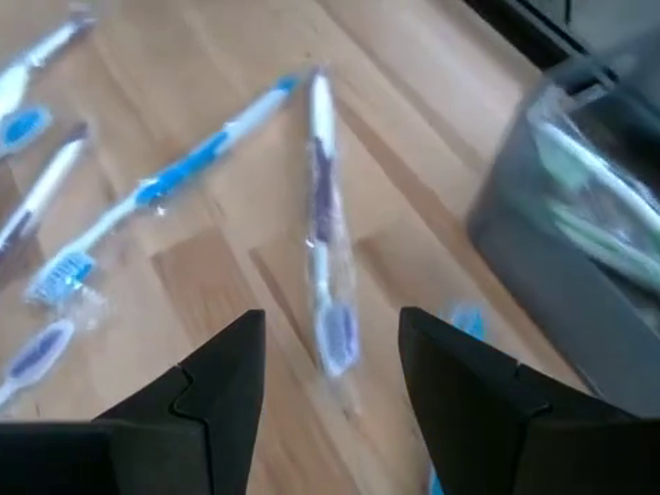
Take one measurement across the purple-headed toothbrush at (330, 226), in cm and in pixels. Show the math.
True size ≈ 1.9 cm
Endpoints: (308, 228), (345, 225)
Apparent size = sqrt((345 - 308)^2 + (228 - 225)^2) = 37 px
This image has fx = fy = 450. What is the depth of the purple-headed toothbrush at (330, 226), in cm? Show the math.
Distance = focal length * true size / apparent size = 450 * 1.9 / 37 = 23.1 cm
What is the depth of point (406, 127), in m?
0.262
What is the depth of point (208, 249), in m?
0.219
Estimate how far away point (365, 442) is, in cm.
18.0
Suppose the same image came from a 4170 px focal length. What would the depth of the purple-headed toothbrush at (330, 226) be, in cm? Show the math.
Distance = focal length * true size / apparent size = 4170 * 1.9 / 37 = 214.1 cm
